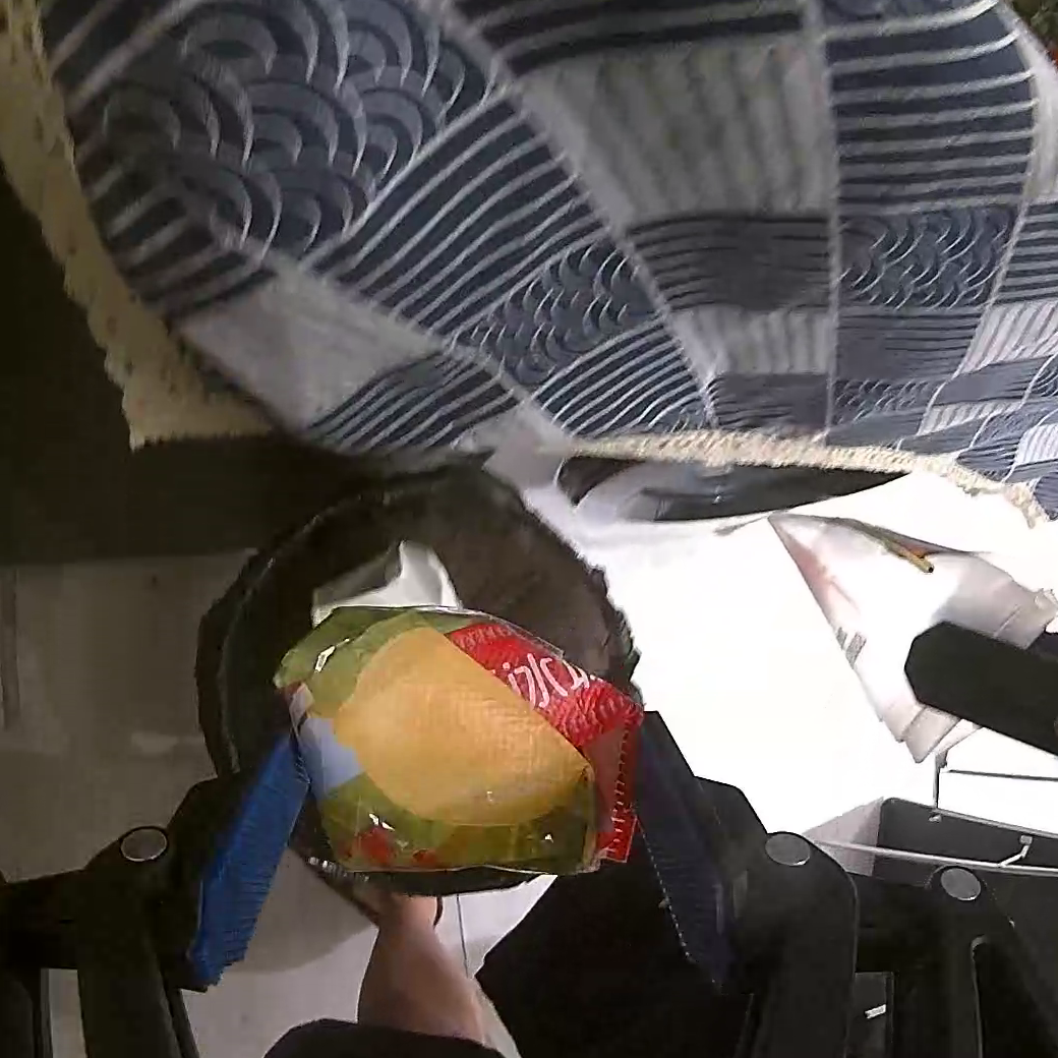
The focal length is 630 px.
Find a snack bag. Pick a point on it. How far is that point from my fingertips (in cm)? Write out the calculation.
Where the fingertips would meet: at (470, 731), depth ≈ 13.1 cm
Snack bag: at (454, 744), depth ≈ 10.3 cm
Ahead = object depth - fingertip depth = 10.3 - 13.1 = -2.8 cm
Right of the fingertips ≈ -0.3 cm
Down from the fingertips ≈ -0.5 cm
Total distance = sqrt(ahead^2 + right^2 + down^2) = sqrt((-2.8)^2 + (-0.3)^2 + (-0.5)^2) = 2.9 cm
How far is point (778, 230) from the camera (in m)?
0.167
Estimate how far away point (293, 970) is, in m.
0.757
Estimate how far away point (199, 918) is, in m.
0.061
